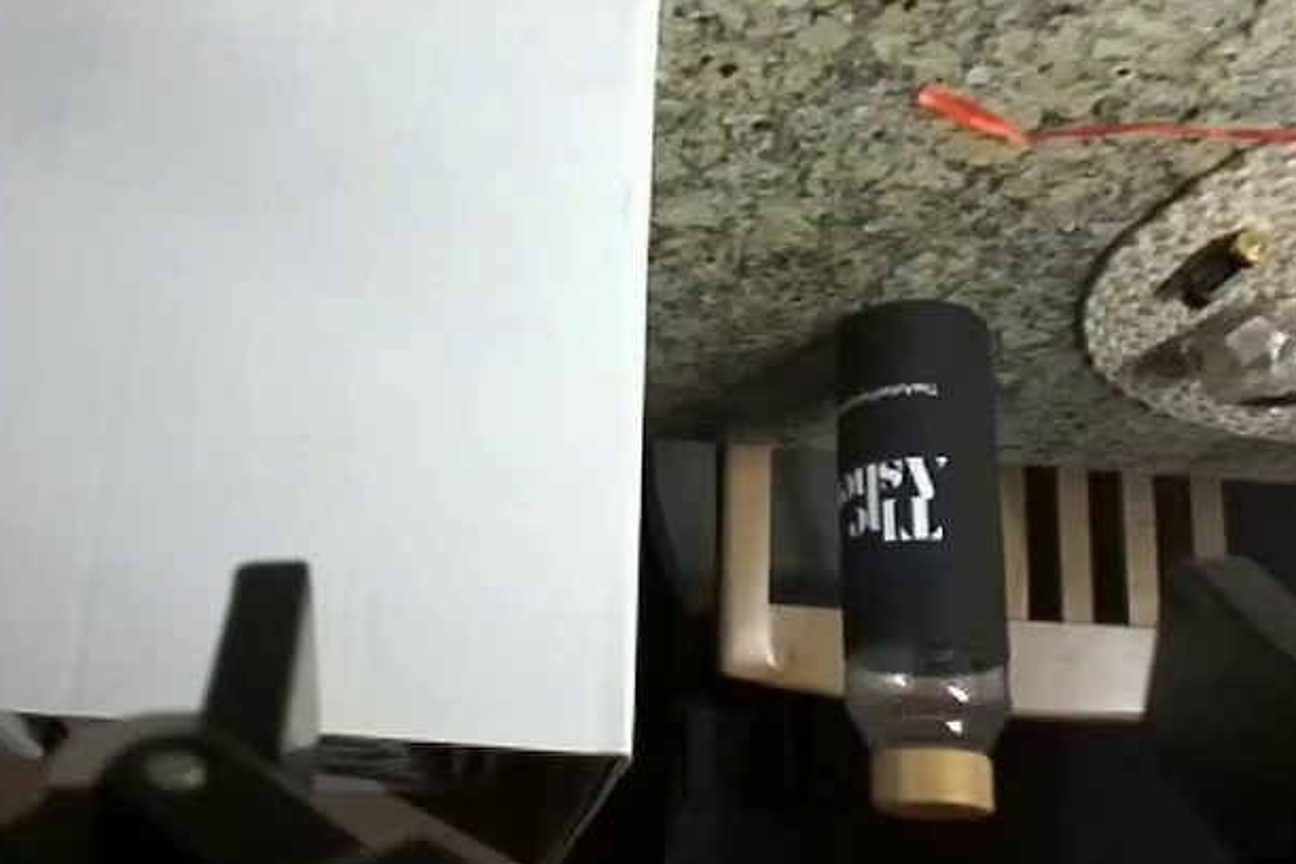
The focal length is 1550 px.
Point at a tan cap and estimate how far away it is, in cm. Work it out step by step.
Location: (928, 782)
Edge pixels: (871, 783), (992, 783)
Size in the image = 992 − 871 = 121 px
Actual size ≈ 4.9 cm
Distance from the camera = focal length × actual size / size in the image = 1550 × 4.9 / 121 = 62.8 cm
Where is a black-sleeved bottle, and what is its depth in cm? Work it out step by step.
Location: (920, 390)
Edge pixels: (914, 301), (931, 813)
Size in the image = √((931 − 914)² + (813 − 301)²) = 512 px
Actual size ≈ 23.5 cm
Distance from the camera = focal length × actual size / size in the image = 1550 × 23.5 / 512 = 71.1 cm
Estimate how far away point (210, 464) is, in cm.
43.8
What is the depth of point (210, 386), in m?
0.448
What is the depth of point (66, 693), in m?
0.413
